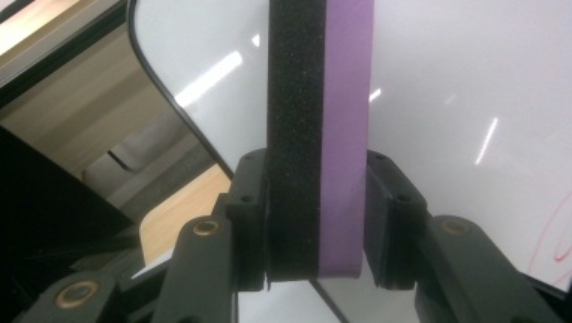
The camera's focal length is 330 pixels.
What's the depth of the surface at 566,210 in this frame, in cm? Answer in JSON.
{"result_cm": 17.0}
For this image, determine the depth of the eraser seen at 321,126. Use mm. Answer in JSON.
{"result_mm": 76}
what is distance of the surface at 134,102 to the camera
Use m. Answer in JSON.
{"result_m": 1.290}
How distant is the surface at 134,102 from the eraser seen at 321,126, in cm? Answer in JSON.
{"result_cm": 138.3}
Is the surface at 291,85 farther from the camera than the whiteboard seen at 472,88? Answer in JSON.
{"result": false}
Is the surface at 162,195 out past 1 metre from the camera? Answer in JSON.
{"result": true}
